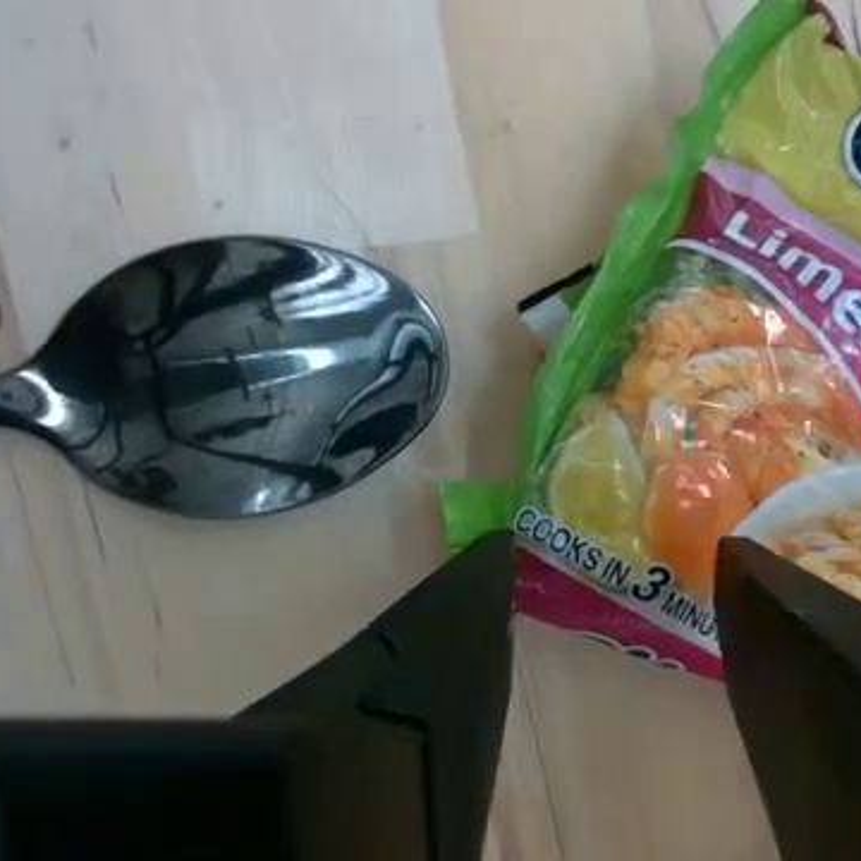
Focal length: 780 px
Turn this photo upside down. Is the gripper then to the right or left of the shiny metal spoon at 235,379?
left
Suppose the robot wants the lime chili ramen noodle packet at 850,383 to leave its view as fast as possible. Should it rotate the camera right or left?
left
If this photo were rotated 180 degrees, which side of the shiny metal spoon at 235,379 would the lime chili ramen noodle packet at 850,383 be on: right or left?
left
